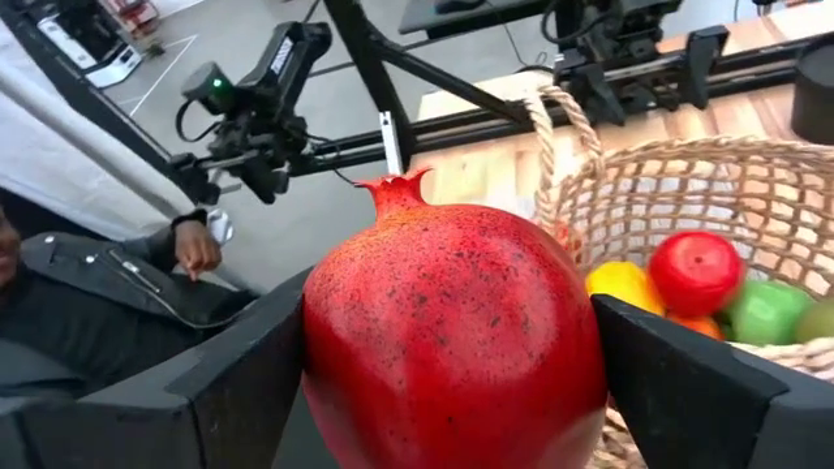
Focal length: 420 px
**Where do I need to move, side to side and up and down, to be pointing at the produce seen at (765, 310) (mm)?**
Right 308 millimeters, down 140 millimeters.

**Compute the distance along the gripper's forward axis from the finger tips to the produce seen at (765, 310). Give it in mm.**
Approx. 237 millimeters.

**Which way to the fruit seen at (696, 265) from the tool tip, left or right?**
Right.

**Determine if the end effector, advanced 100 millimeters along its pointing direction, would still be short of the fruit seen at (696, 265).**
Yes.

**Where along the depth axis is the red pomegranate seen at (452, 382), counting from the camera (mm)?**
Approx. 79 millimeters.

**How far sideways must you move the gripper to be aligned with the red pomegranate seen at (452, 382) (mm)?**
Left 3 millimeters.

